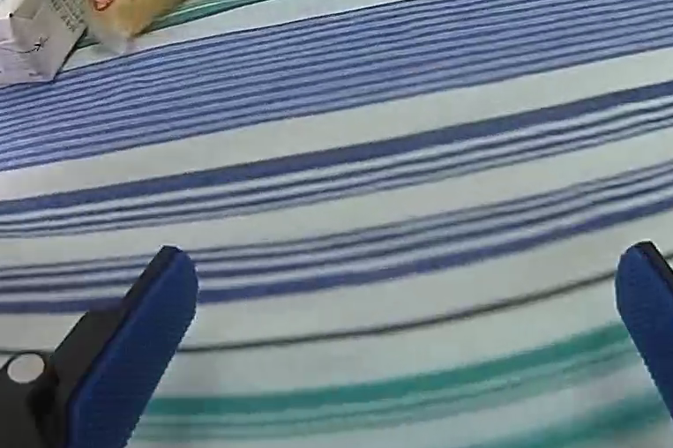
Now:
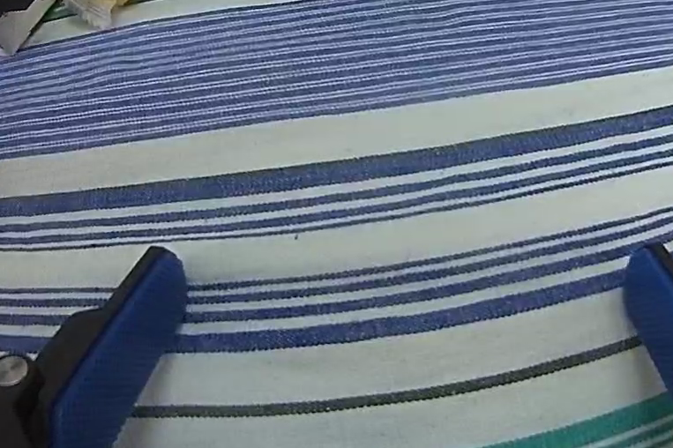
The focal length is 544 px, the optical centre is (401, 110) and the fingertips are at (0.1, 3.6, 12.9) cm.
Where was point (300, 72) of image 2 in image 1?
[283, 83]
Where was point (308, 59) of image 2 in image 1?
[290, 72]
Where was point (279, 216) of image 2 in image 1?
[264, 197]
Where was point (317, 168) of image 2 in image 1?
[296, 159]
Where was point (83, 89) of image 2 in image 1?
[106, 105]
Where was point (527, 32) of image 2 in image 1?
[476, 38]
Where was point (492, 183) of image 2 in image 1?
[434, 166]
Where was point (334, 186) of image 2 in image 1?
[309, 172]
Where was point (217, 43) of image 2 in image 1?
[215, 62]
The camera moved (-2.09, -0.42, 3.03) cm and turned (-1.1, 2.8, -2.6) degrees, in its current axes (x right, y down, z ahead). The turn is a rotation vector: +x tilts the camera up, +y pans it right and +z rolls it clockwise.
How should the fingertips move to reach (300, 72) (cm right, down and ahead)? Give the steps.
Match in image 1: (283, 83)
Lens distortion: small
With the camera's turn undone = (283, 83) rotated by (1.1, -2.8, 2.6) degrees = (256, 66)
Disparity in x = 256 - 300 = -44 px
Pixels from centre = 256 - 401 = -145 px
Depth = (focal length * move right - pixels from centre * move ahead) / disparity = (544 * (-2.09) - (-145) * 3.03) / (-44) = (-1136.96 - (-439.35)) / (-44) = -697.61 / (-44) = 15.9 cm
Right of the camera = (x - centre x) * depth / focal length = (300 - 401) * 15.9 / 544 = -3.0 cm
Down from the camera = (y - centre y) * depth / focal length = (72 - 110) * 15.9 / 544 = -1.1 cm
Offset = (right, down, depth) - fingertips = (-3.0, -1.1, 15.9) - (0.1, 3.6, 12.9) = (-3.1, -4.7, 3.0) cm
Between the fingers? no
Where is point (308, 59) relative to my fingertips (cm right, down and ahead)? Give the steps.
Match in image 1: (290, 72)
Lens distortion: small
With the camera's turn undone = (290, 72) rotated by (1.1, -2.8, 2.6) degrees = (264, 55)
Disparity in x = 264 - 308 = -44 px
Pixels from centre = 264 - 401 = -137 px
Depth = (focal length * move right - pixels from centre * move ahead) / disparity = (544 * (-2.09) - (-137) * 3.03) / (-44) = (-1136.96 - (-415.11)) / (-44) = -721.85 / (-44) = 16.4 cm
Right of the camera = (x - centre x) * depth / focal length = (308 - 401) * 16.4 / 544 = -2.8 cm
Down from the camera = (y - centre y) * depth / focal length = (59 - 110) * 16.4 / 544 = -1.5 cm
Offset = (right, down, depth) - fingertips = (-2.8, -1.5, 16.4) - (0.1, 3.6, 12.9) = (-2.9, -5.1, 3.5) cm
Between the fingers? no
